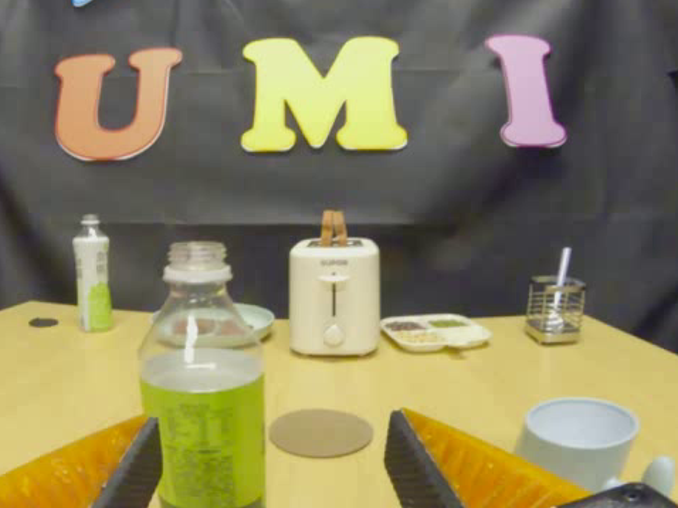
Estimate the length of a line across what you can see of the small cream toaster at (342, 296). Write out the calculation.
True size ~ 12.3 cm
Endpoints: (290, 296), (379, 296)
Size in the image = 379 - 290 = 89 px
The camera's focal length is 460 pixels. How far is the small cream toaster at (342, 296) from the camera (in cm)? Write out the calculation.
Depth = focal length * true size / size in the image = 460 * 12.3 / 89 = 63.6 cm
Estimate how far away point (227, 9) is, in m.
0.910
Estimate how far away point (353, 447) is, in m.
0.335
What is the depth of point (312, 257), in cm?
61.8
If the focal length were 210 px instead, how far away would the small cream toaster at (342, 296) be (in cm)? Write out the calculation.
Depth = focal length * true size / size in the image = 210 * 12.3 / 89 = 29.0 cm
